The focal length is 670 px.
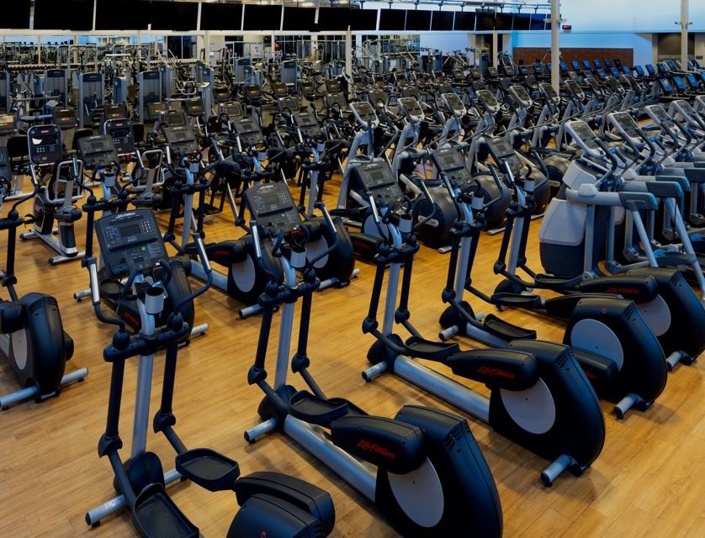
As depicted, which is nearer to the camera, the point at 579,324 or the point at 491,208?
the point at 579,324

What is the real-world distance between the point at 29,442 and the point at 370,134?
4573mm

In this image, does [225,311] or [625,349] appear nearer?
[625,349]

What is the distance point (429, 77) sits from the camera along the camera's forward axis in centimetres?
1478

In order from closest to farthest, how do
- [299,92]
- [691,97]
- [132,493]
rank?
[132,493] → [691,97] → [299,92]

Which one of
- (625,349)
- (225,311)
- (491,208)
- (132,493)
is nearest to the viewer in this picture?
(132,493)

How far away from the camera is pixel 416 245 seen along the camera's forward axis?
3721 mm

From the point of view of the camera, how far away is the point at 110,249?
124 inches

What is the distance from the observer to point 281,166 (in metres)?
7.18

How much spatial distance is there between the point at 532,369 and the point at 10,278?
3.49m

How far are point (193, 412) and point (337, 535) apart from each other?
1.19 m

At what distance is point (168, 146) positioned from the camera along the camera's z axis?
5719 millimetres

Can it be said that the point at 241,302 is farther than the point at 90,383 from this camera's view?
Yes

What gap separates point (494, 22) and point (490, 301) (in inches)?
590

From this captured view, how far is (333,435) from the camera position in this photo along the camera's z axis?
256cm

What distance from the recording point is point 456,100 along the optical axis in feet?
28.5

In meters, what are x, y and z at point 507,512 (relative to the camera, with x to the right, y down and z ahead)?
(0.63, 0.98, 2.70)

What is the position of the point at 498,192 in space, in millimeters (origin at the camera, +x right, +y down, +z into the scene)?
(1318, -687, 6051)

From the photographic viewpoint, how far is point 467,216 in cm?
404

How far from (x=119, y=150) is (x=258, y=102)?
492cm

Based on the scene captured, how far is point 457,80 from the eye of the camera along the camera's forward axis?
14.2 m

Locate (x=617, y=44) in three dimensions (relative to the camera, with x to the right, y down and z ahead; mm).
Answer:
(8174, -6904, 20641)

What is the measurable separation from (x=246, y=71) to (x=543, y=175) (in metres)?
9.49
